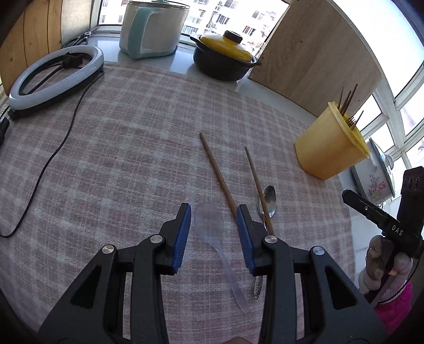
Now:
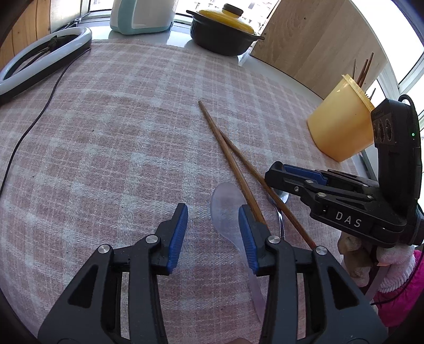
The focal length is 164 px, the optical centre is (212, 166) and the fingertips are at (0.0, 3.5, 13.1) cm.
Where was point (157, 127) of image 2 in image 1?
[166, 157]
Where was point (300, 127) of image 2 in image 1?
[287, 150]
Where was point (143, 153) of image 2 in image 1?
[156, 178]
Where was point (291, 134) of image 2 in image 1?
[277, 158]
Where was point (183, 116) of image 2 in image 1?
[186, 147]
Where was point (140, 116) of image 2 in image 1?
[152, 146]
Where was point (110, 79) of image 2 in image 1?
[125, 109]
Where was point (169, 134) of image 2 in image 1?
[176, 163]
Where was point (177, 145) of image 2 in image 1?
[181, 172]
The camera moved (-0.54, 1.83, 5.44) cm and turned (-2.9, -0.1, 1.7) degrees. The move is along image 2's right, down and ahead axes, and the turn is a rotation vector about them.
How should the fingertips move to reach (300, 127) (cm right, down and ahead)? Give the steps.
In image 1: (287, 150)
Lens distortion: too large to triangulate
Depth by eye ≈ 27.1 cm
Right of the camera ≈ 16.7 cm
Down from the camera ≈ -7.4 cm
Offset = (right, down, depth) − fingertips = (16.7, -7.4, 27.1) − (0.0, 3.5, 13.1) = (16.7, -10.9, 14.0) cm
Is that point where the fingertips would close? no
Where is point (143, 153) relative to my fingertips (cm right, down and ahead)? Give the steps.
In image 1: (156, 178)
Lens distortion: too large to triangulate
Depth by eye ≈ 13.8 cm
Right of the camera ≈ -6.2 cm
Down from the camera ≈ -1.2 cm
Offset = (right, down, depth) − fingertips = (-6.2, -1.2, 13.8) − (0.0, 3.5, 13.1) = (-6.2, -4.7, 0.7) cm
Is that point where the fingertips would close? no
